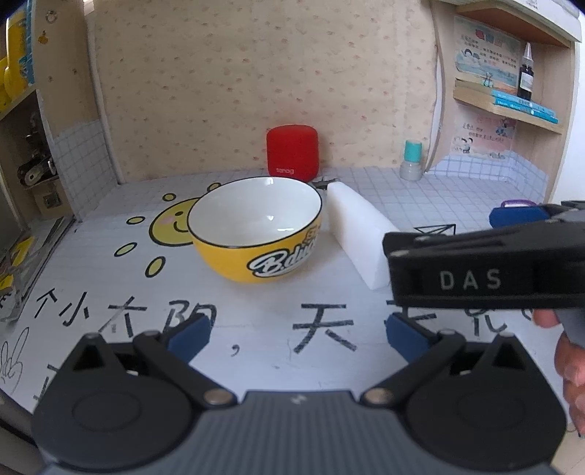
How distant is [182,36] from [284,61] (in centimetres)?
17.3

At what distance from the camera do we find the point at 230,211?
0.259m

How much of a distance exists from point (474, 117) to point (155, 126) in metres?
0.556

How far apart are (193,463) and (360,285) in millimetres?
216

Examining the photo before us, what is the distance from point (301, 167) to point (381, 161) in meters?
0.157

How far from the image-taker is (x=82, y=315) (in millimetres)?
210

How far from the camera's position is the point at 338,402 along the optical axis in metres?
0.056

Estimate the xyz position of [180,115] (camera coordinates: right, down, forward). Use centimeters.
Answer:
(-20.1, -23.3, 39.2)

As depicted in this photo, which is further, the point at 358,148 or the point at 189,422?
the point at 358,148

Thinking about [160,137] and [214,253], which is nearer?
[214,253]

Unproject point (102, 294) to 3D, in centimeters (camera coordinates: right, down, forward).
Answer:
(-21.0, 4.6, 23.5)

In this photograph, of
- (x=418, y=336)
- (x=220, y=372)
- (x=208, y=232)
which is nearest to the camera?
(x=418, y=336)

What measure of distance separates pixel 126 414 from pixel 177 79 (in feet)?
1.532

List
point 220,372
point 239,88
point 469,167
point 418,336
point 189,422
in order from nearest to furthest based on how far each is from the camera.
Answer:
point 189,422
point 418,336
point 220,372
point 239,88
point 469,167

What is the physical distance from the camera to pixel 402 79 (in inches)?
13.52

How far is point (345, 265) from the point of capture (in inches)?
10.19

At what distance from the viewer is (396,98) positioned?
36.6 cm

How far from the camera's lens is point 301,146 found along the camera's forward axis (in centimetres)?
37.0

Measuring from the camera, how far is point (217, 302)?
229mm

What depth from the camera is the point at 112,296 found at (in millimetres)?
232

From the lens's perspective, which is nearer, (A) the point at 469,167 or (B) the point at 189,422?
(B) the point at 189,422

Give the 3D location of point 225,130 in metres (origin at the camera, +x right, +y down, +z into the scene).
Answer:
(-0.124, -0.206, 0.416)

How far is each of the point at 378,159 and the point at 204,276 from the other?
352 millimetres
